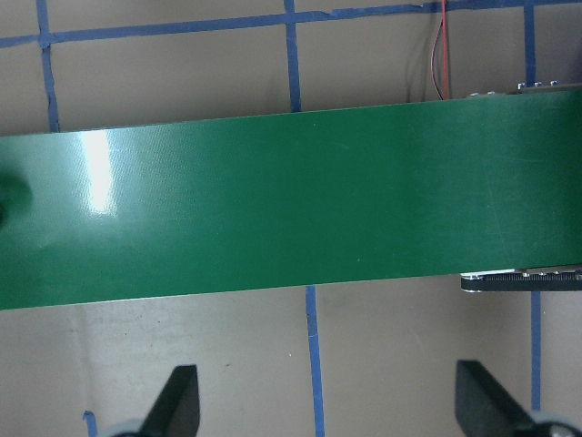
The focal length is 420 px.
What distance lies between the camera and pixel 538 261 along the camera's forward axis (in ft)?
1.21

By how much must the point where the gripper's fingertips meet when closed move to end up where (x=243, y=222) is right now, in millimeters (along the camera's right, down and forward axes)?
(-54, -54, 203)

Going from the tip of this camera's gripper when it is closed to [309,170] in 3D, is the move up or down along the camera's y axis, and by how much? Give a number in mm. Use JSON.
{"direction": "up", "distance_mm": 98}

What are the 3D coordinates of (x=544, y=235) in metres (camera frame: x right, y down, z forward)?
(0.219, 0.015, 0.368)

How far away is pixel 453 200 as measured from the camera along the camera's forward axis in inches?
14.31

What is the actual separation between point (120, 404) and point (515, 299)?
1.437 ft

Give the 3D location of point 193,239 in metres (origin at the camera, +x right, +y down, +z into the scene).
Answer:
(-0.086, 0.018, 0.365)

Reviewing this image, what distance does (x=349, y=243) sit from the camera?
1.198 ft

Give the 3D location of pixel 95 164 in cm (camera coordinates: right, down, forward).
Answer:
(-16.6, -4.6, 35.7)

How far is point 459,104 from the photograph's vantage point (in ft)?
1.16

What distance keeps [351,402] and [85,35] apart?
46.6cm

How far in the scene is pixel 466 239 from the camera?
367mm

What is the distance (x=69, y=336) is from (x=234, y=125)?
29.1cm

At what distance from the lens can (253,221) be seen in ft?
1.19

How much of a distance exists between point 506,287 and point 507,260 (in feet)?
0.11

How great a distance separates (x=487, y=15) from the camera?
416 millimetres

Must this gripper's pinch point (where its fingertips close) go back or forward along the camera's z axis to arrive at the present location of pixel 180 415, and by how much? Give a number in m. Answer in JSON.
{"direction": "back", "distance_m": 0.037}

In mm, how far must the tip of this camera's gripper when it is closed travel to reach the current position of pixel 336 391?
326

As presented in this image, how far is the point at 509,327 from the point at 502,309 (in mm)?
21

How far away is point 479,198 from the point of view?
364 millimetres

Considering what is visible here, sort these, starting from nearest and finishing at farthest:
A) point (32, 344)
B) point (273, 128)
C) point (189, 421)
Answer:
point (189, 421)
point (273, 128)
point (32, 344)

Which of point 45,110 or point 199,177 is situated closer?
point 199,177

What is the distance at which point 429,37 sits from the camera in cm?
41.7

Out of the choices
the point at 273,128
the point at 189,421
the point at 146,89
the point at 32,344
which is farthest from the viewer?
the point at 32,344

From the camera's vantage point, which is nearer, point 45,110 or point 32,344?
point 45,110

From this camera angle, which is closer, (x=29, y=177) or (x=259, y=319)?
(x=29, y=177)

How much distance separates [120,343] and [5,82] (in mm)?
288
